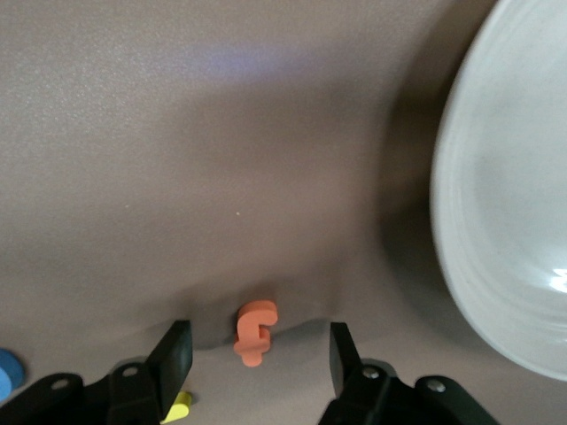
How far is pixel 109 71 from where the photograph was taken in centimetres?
12.1

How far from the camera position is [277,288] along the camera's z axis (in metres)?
0.153

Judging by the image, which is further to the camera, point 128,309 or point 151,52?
point 128,309

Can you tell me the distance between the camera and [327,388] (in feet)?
0.567

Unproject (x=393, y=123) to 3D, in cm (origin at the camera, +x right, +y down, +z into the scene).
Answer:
(4.2, -3.5, 13.3)

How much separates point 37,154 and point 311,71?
0.108 metres

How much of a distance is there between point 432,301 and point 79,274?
158mm

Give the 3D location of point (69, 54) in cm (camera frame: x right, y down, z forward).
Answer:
(-7.6, -5.6, 11.9)

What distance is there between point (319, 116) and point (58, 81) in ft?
0.312

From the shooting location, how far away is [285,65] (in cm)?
12.5

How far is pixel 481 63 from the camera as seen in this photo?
119 millimetres

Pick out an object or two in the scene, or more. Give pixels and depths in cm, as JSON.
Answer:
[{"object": "beige plate", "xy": [506, 204], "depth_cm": 14.3}]

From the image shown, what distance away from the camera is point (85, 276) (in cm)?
14.5

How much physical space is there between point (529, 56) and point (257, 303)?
14.5 centimetres

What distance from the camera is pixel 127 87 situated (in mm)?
123

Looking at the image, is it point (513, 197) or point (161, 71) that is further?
point (513, 197)

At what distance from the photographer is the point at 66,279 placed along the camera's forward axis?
0.145 metres

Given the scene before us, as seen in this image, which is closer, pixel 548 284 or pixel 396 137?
pixel 396 137
